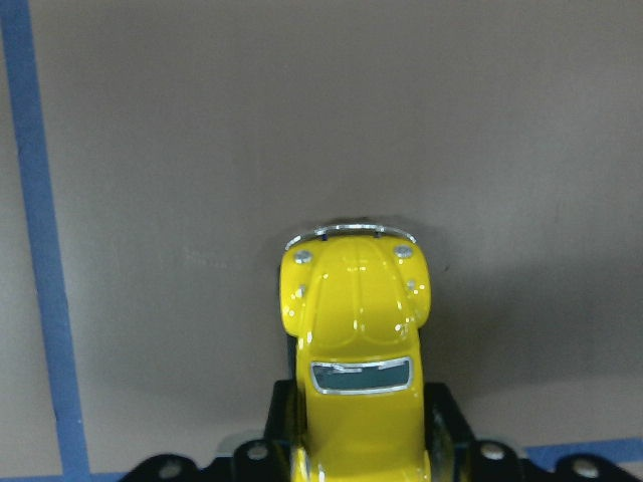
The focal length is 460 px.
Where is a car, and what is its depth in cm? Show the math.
Position in the image: (354, 280)
Edges: (295, 352), (420, 352)
Size in pixels = 420 - 295 = 125 px
Real size ≈ 3.9 cm
Depth = focal length * real size / size in pixels = 460 * 3.9 / 125 = 14.4 cm
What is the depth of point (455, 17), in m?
0.150
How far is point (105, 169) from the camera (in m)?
0.155
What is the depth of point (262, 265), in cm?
16.7
